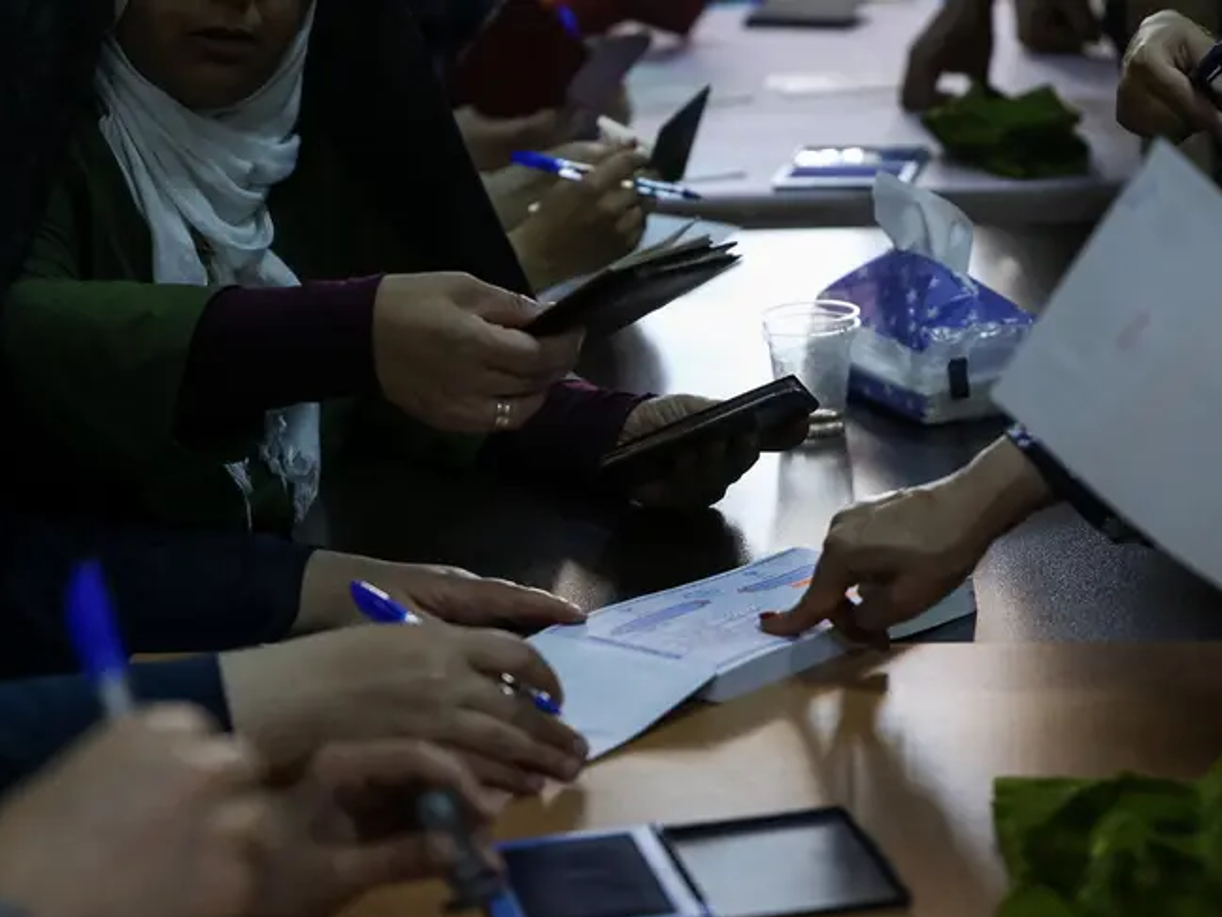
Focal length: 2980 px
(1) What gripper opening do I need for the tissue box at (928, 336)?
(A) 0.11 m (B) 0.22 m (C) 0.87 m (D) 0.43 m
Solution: (A)
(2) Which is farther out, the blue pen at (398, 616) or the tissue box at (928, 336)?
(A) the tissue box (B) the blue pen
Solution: (A)
